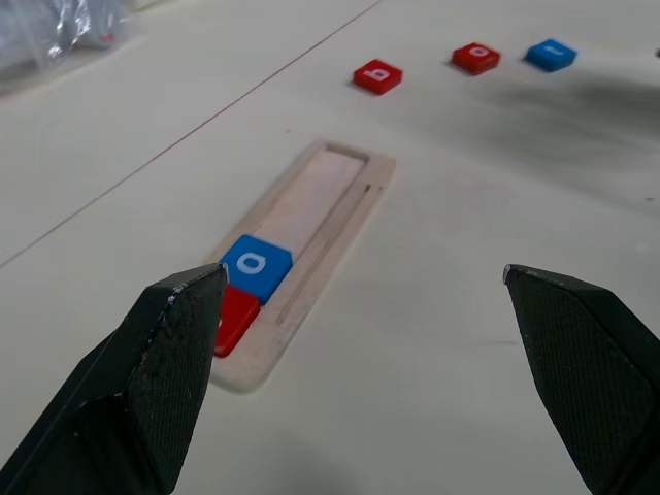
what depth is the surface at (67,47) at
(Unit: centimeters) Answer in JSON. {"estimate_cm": 37}
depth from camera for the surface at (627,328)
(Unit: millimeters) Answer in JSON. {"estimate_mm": 66}
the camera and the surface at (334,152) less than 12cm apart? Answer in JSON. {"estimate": false}
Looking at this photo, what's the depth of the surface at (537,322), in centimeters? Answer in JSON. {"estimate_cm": 9}
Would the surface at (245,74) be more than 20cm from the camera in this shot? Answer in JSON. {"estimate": true}
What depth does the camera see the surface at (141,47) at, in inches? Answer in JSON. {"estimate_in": 15}
